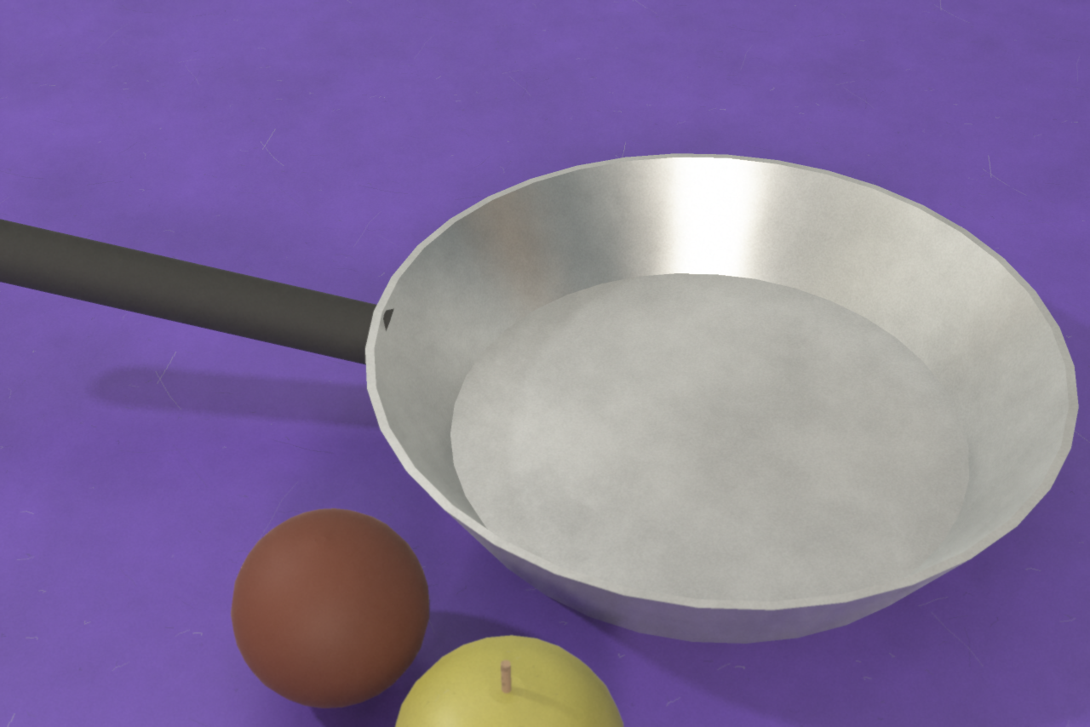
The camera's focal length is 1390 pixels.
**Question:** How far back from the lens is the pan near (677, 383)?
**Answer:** 20.6 inches

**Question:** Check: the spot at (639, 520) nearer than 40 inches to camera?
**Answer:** yes

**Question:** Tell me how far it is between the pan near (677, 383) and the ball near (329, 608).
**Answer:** 7.4 inches

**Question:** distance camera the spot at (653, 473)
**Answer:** 19.1 inches

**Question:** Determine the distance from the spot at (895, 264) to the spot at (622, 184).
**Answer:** 4.5 inches

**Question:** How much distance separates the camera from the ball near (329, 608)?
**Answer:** 15.0 inches

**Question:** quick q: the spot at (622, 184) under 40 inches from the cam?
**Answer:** yes

